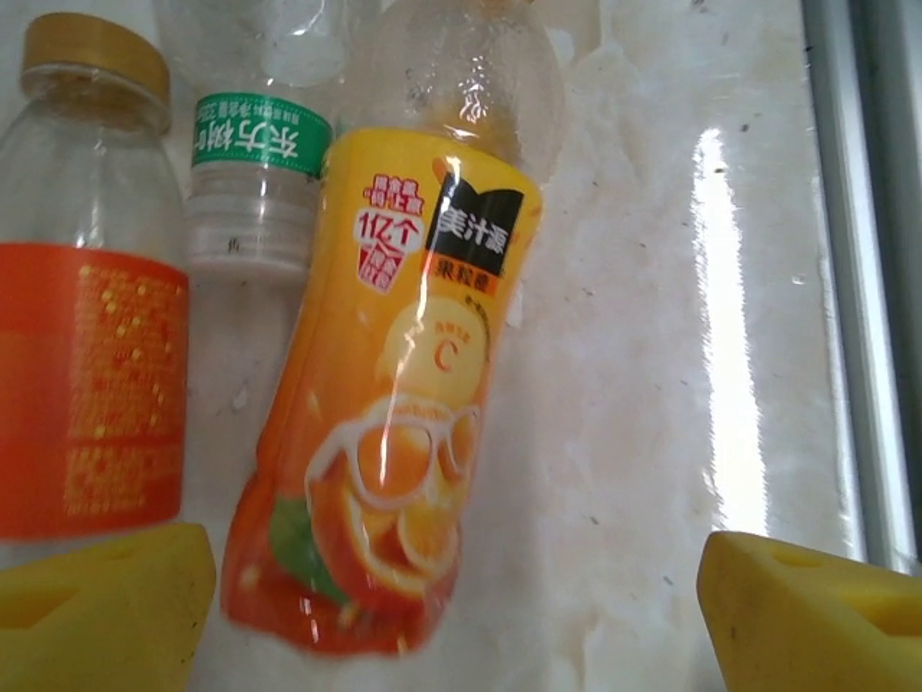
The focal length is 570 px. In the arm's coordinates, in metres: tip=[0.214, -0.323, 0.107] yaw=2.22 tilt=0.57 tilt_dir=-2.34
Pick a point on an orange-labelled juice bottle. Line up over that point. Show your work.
Orange-labelled juice bottle: at (343, 555)
Spot straight below the gripper: (483, 485)
Offset right in the image ~ -0.029 m
Offset up in the image ~ -0.008 m
Image right, in the arm's axes = (cos(yaw), sin(yaw)) = (cos(2.22), sin(2.22)) = (-0.605, 0.797)
Image up, in the arm's axes = (-sin(yaw), cos(yaw)) = (-0.797, -0.605)
Move = offset right * image right + offset up * image up = -0.029 * (-0.605, 0.797) + (-0.008) * (-0.797, -0.605) = (0.024, -0.018) m
New position = tip + move = (0.214, -0.323) + (0.024, -0.018) = (0.238, -0.341) m
Distance to move = sqrt(0.024**2 + (-0.018)**2) = 0.030 m
Lined up already (within 0.02 m)? 0.030 >= 0.02, so no
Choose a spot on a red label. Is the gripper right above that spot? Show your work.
Red label: at (94, 320)
Spot straight below the gripper: (483, 485)
Offset right in the image ~ -0.100 m
Offset up in the image ~ 0.047 m
Image right, in the arm's axes = (cos(yaw), sin(yaw)) = (cos(2.22), sin(2.22)) = (-0.605, 0.797)
Image up, in the arm's axes = (-sin(yaw), cos(yaw)) = (-0.797, -0.605)
Move = offset right * image right + offset up * image up = -0.100 * (-0.605, 0.797) + 0.047 * (-0.797, -0.605) = (0.023, -0.108) m
New position = tip + move = (0.214, -0.323) + (0.023, -0.108) = (0.237, -0.431) m
Distance to move = sqrt(0.023**2 + (-0.108)**2) = 0.110 m
Lined up (within 0.02 m)? 0.110 >= 0.02, so no
